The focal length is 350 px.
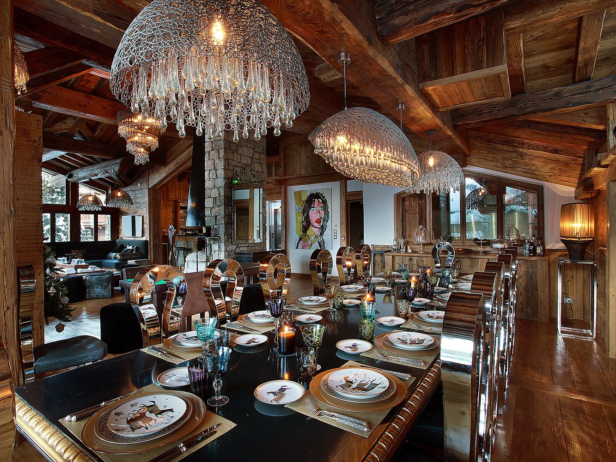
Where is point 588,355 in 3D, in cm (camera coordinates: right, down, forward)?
(277, 123, 347)

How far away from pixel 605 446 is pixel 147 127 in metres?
5.58

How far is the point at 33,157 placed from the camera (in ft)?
9.01

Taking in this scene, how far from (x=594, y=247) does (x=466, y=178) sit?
1988 millimetres

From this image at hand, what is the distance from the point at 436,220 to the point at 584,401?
13.0 feet

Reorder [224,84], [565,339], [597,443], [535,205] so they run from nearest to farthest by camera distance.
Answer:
[224,84]
[597,443]
[565,339]
[535,205]

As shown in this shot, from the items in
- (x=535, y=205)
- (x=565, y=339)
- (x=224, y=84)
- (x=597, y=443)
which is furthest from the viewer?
(x=535, y=205)

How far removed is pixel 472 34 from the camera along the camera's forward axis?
2777 mm

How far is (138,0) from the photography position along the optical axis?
7.63 feet

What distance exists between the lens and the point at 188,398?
1.04 meters

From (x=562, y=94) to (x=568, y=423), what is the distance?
3.02 metres

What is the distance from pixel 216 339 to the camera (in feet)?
4.14

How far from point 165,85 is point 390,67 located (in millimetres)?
1631

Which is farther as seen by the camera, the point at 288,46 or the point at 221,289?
the point at 221,289

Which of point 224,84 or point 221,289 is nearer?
point 224,84

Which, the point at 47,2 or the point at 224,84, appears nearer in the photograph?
the point at 224,84

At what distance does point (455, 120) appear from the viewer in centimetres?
420

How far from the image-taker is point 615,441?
211cm

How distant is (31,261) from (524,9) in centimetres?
418

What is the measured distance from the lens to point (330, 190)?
8.10m

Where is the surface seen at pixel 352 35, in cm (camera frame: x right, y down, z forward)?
(26, -115, 206)

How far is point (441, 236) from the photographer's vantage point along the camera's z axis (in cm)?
615

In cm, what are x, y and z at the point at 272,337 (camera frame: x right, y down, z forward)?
(-18, 53, 174)
